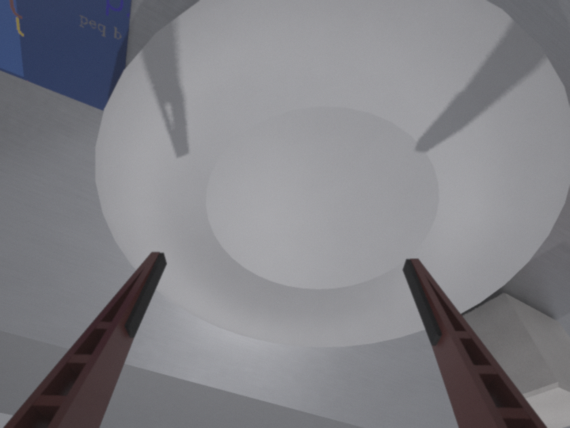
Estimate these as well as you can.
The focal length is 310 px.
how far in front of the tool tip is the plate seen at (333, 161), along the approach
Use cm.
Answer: 3.2
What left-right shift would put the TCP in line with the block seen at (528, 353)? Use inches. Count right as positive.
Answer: 4.3
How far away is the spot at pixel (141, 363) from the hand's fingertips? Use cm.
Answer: 19.9
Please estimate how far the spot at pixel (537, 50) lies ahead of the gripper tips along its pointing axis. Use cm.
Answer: 1.6
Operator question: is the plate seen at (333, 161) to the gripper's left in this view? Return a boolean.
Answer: False
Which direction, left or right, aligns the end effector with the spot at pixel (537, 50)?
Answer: right
